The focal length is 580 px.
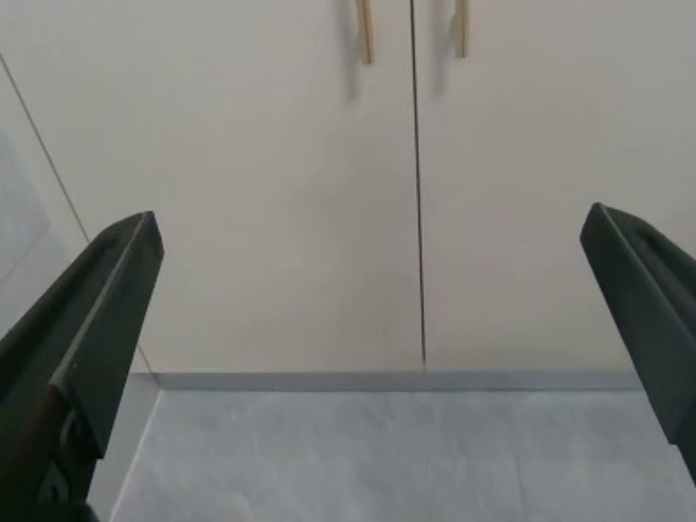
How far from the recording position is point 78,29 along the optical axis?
1.715 ft

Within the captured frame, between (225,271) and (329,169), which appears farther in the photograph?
(225,271)

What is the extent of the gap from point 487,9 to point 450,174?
0.561 ft

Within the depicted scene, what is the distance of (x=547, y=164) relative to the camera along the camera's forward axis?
0.596m

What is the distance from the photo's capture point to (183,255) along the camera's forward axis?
2.286 ft

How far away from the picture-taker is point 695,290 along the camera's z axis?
0.328 ft

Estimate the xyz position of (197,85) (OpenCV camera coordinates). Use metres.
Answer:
(-0.150, -0.174, 0.555)

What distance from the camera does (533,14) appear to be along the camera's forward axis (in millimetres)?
500

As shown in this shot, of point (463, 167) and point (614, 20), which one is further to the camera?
point (463, 167)

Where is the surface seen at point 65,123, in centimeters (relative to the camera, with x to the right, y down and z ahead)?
(-30.0, -14.5, 58.7)

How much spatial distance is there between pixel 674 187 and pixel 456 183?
0.230 m

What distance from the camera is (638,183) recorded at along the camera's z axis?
60.5 cm

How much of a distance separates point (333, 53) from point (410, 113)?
9.7 centimetres

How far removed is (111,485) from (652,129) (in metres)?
0.827

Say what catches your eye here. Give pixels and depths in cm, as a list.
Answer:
- double cupboard doors (413, 141): 58.5 cm

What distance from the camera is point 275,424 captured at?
0.892 m

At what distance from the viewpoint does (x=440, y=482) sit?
0.793 metres

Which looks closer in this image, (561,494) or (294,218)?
(294,218)
